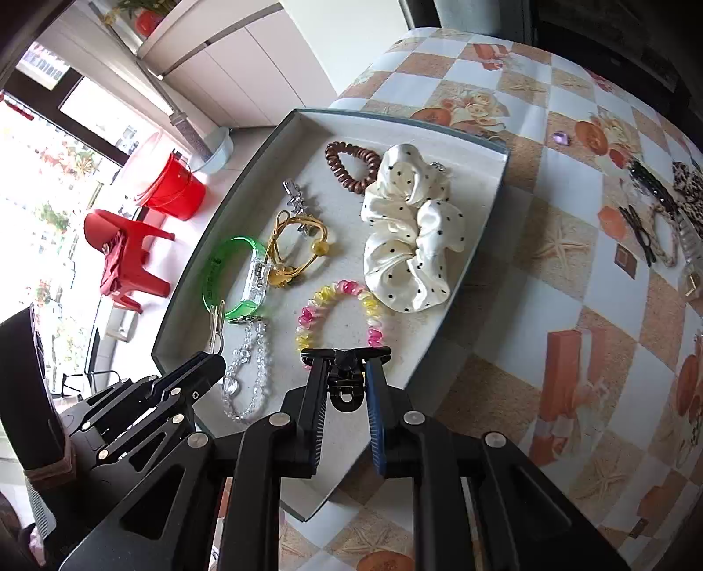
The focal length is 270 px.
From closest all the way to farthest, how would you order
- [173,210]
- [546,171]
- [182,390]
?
[182,390] < [546,171] < [173,210]

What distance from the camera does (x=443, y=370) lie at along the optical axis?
161 mm

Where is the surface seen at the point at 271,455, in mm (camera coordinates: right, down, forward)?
(-19, 41, 61)

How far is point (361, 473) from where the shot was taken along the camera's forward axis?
16.2 cm

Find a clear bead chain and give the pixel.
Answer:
(248, 374)

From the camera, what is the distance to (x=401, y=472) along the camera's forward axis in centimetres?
6.5

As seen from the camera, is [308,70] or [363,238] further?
[308,70]

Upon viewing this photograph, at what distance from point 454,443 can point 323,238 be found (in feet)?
0.543

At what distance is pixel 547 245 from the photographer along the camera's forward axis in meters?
0.151

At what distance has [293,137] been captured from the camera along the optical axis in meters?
0.242

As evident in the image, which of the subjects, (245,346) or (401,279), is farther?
(245,346)

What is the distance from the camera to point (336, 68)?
47.3cm

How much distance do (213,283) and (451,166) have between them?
0.237 m

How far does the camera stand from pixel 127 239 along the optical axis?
0.998m

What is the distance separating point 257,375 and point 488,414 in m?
0.173

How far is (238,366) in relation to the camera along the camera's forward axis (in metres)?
0.212

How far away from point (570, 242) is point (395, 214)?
0.136m

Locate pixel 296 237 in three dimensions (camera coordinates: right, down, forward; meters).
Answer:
(-0.040, -0.051, 0.218)
